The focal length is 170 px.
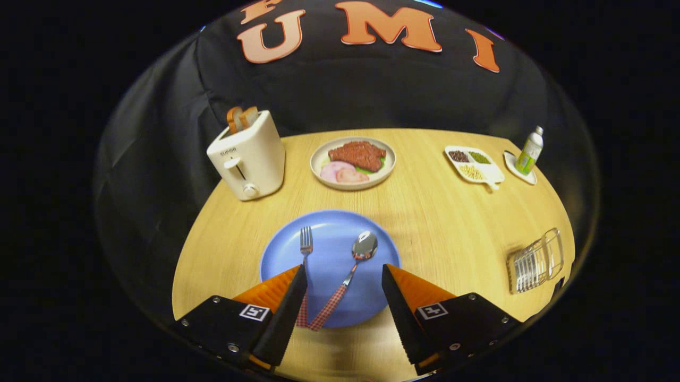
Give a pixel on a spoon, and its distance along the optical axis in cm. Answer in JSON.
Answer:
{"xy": [363, 248], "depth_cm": 23.6}

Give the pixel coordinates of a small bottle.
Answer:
[530, 151]

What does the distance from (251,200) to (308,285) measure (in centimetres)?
26.5

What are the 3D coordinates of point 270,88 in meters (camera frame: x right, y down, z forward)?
(-0.298, -0.506, 0.522)

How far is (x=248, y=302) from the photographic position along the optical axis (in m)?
0.076

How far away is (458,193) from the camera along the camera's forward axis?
31.3 centimetres

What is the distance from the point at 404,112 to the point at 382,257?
584 millimetres

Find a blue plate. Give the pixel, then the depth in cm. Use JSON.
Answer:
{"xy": [329, 241], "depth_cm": 26.6}

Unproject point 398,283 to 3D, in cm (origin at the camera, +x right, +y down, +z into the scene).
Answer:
(3.9, 7.1, 10.8)

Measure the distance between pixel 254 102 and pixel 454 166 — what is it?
0.811 meters

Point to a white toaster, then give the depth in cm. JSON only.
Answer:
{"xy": [248, 156], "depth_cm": 28.4}

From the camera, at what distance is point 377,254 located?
23.9cm

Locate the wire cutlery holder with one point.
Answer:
(535, 261)

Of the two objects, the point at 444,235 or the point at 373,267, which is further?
the point at 444,235

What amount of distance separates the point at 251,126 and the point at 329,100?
37.8 cm

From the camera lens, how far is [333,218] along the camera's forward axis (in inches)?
11.26

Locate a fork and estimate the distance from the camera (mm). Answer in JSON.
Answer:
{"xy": [305, 249], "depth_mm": 257}

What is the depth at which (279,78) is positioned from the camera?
481mm

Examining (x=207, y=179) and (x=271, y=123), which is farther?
(x=207, y=179)

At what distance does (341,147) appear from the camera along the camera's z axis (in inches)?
17.56

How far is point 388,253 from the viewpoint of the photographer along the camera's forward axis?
233mm

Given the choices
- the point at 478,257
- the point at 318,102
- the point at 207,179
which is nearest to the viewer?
the point at 478,257

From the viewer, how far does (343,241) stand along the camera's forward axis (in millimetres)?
265
